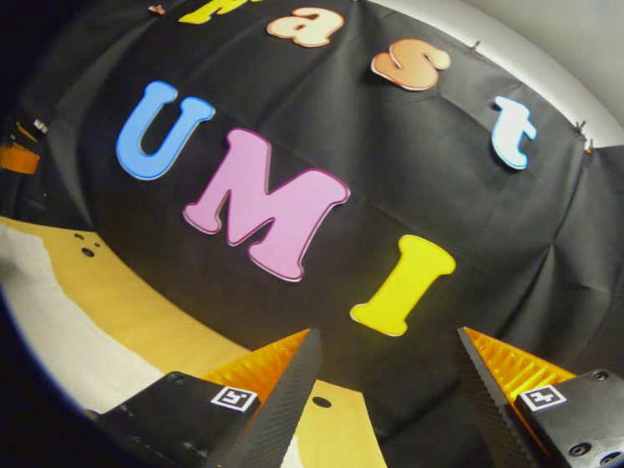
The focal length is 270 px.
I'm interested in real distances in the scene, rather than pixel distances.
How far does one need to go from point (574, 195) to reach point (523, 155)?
276 mm

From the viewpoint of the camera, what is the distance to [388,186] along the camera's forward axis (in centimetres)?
65.3

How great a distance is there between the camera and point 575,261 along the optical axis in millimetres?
487

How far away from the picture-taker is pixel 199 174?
70.2 centimetres

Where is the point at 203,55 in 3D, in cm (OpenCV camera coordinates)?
(-43.1, -65.4, 67.3)

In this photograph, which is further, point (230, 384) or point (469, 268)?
point (469, 268)

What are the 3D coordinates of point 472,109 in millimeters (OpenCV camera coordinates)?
(468, -439, 628)

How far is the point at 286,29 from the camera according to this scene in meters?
0.664

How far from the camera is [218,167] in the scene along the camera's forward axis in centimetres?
69.6

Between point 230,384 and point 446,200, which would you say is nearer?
point 230,384

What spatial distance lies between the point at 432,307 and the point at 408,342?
0.453ft

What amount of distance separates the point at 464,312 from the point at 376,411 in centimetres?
48.7

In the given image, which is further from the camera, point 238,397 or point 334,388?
point 334,388

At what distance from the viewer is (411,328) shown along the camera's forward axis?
26.70 inches

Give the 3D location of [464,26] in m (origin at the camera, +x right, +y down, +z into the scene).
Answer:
(0.528, -0.950, 0.627)

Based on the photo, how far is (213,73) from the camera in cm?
67.8

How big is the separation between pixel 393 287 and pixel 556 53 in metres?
1.411

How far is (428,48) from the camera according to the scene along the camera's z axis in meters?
0.631

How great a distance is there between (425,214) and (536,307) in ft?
1.600

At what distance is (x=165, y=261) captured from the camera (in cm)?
74.3
